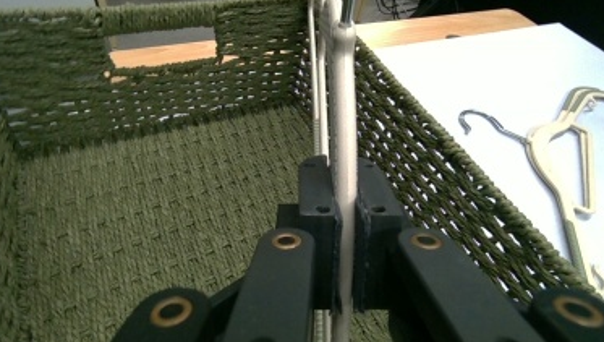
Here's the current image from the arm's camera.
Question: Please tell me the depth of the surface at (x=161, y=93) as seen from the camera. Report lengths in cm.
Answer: Roughly 30.3 centimeters

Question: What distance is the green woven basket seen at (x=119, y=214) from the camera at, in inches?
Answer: Roughly 10.5 inches

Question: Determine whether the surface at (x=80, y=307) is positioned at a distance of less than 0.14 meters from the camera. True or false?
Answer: False

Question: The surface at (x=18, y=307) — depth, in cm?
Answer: Roughly 21.1 centimeters

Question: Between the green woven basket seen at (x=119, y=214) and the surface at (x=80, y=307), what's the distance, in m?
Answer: Roughly 0.069 meters

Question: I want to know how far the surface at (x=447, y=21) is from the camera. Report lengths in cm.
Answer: Roughly 63.7 centimeters

